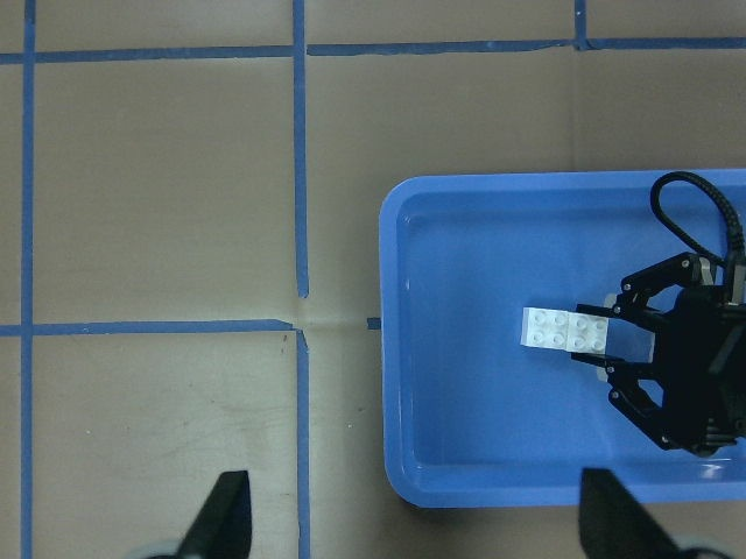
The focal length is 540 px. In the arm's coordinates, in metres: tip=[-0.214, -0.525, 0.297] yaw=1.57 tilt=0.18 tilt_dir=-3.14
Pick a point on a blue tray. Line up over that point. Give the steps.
Blue tray: pixel (495, 422)
Going straight down, the gripper lands at: (395, 377)
Gap right in the picture ≈ 0.085 m
Gap up in the picture ≈ -0.042 m
Picture right, in the arm's axes = (cos(yaw), sin(yaw)) = (cos(1.57), sin(1.57)) = (0.001, 1.000)
Picture up, in the arm's axes = (-sin(yaw), cos(yaw)) = (-1.000, 0.001)
Move = gap right × picture right + gap up × picture up = 0.085 × (0.001, 1.000) + (-0.042) × (-1.000, 0.001) = (0.042, 0.085) m
Target = tip + move = (-0.214, -0.525) + (0.042, 0.085) = (-0.172, -0.440) m
Length of the move = √(0.042² + 0.085²) = 0.095 m
Already lined up (within 0.02 m)? 0.095 ≥ 0.02, so no
